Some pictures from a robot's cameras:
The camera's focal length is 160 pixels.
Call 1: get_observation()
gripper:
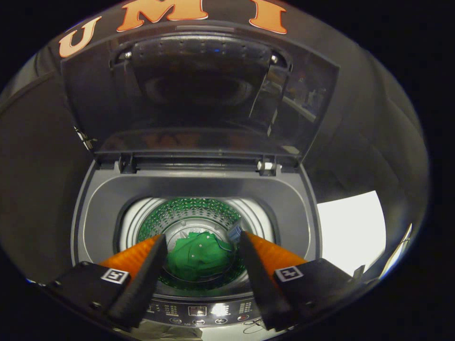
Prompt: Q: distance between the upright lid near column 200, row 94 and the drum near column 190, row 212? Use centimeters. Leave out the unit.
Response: 21.2

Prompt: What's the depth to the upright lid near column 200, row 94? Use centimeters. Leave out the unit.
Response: 16.1

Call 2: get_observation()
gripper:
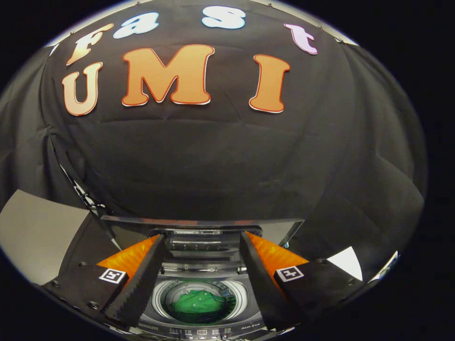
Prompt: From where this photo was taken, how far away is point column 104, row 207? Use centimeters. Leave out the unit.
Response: 90.1

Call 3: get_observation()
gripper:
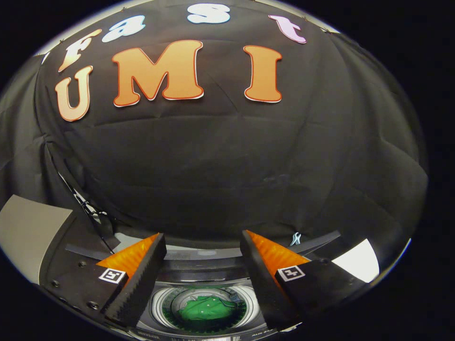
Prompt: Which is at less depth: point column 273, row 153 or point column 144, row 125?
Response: point column 144, row 125

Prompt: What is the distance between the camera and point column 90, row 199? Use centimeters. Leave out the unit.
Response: 76.9

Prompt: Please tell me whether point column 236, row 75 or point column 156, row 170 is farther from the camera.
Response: point column 156, row 170

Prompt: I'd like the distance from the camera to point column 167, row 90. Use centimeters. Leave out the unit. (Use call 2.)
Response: 51.5

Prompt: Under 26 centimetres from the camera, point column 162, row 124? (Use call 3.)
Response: no

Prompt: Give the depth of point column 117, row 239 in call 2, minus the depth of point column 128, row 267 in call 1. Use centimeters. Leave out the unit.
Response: 13.9

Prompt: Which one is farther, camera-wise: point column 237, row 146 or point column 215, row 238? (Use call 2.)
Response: point column 237, row 146

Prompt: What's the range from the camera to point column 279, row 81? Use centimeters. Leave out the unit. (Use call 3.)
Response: 52.5

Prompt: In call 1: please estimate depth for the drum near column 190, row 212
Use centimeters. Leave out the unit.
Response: 25.4

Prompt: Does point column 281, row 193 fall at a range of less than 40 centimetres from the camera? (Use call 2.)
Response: no

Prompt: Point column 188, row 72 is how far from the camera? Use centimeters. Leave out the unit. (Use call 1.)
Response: 13.4

